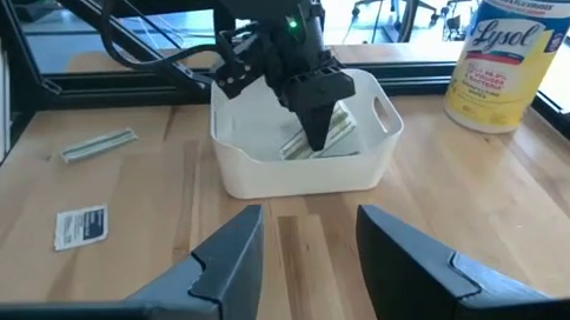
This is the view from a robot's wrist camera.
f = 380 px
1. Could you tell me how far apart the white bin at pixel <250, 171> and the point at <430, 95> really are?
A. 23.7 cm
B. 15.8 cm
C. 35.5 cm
C. 35.5 cm
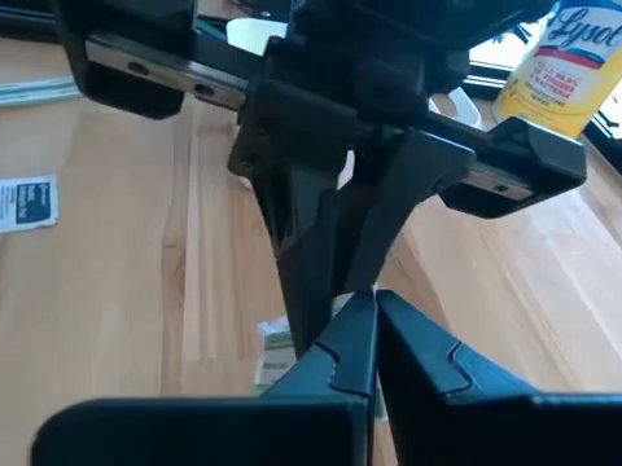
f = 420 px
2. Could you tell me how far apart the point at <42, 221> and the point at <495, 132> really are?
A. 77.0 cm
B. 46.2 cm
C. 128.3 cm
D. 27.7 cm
D. 27.7 cm
